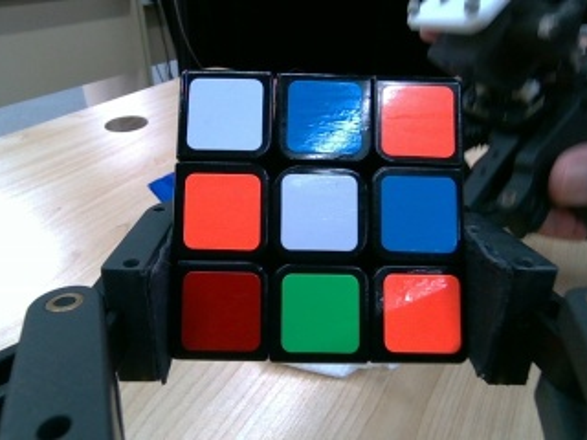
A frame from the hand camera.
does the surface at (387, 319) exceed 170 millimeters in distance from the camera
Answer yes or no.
No
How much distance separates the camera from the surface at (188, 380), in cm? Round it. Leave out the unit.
19
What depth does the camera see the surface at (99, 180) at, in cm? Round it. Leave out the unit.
35
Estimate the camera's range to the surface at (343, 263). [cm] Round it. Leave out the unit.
8
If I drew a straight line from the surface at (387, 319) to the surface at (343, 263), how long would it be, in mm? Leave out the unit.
14
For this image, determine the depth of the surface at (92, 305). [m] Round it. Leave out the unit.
0.07
